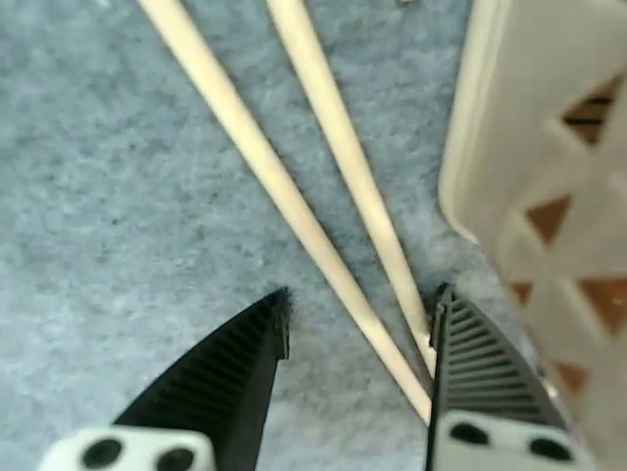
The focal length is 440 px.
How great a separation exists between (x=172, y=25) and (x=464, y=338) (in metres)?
0.09

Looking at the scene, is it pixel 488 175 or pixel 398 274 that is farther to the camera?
pixel 398 274

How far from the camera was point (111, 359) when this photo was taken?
0.14 m

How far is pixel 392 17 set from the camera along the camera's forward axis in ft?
0.30

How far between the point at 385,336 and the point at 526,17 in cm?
9.3

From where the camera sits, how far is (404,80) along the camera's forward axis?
0.10 meters

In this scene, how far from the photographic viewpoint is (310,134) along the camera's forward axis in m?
0.10

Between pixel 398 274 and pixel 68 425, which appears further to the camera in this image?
pixel 68 425

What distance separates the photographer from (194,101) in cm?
9.8

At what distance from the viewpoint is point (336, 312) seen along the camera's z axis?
13.7 centimetres

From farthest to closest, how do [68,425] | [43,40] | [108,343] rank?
[68,425], [108,343], [43,40]

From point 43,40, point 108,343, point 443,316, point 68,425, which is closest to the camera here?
point 43,40

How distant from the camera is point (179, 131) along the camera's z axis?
0.332ft

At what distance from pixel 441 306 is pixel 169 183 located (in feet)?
0.25

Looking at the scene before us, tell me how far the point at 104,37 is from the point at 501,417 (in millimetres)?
105

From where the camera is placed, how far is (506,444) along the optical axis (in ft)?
0.24

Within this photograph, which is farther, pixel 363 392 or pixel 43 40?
pixel 363 392

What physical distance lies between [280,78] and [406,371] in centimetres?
10.2

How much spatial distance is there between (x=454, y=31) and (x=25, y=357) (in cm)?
15.5

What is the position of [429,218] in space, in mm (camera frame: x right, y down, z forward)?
(31, -5, 119)

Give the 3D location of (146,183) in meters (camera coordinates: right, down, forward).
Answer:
(-0.041, -0.013, 0.108)

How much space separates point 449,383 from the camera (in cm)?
8.9

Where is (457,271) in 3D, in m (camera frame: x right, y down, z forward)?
(0.042, 0.010, 0.130)
